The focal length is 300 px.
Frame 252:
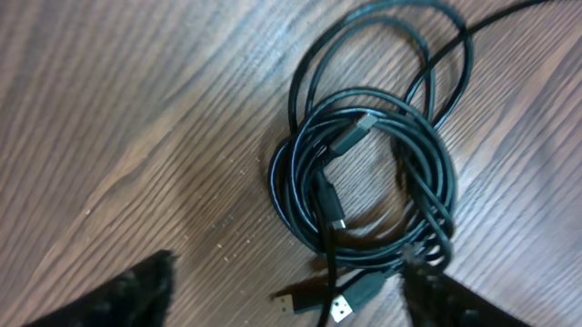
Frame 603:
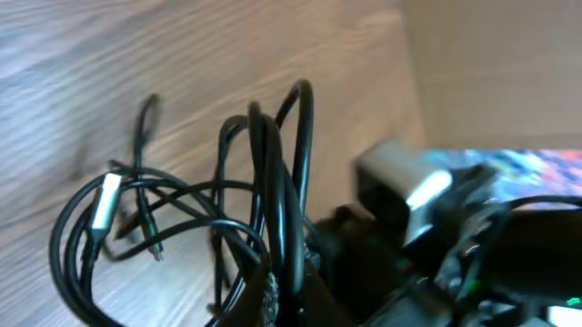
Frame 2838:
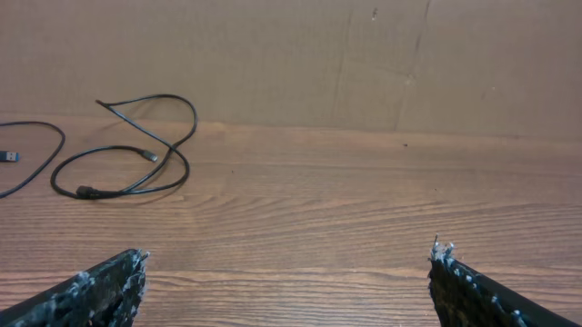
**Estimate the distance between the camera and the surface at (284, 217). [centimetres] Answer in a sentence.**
Its depth is about 37.0 cm.

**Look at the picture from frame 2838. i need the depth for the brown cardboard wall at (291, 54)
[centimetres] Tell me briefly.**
About 55.8 cm.

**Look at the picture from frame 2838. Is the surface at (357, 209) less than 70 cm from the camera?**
yes

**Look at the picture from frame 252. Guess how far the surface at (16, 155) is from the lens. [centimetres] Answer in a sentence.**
It's about 18.4 cm away.

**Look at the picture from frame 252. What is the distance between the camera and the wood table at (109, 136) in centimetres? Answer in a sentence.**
The depth is 18.2 cm.

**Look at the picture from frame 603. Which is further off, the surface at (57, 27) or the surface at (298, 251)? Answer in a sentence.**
The surface at (57, 27) is the farther one.

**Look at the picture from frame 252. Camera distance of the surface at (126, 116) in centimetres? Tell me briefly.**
Close to 18.0 cm.

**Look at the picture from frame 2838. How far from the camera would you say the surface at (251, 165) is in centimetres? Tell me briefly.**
Estimated at 46.9 cm.

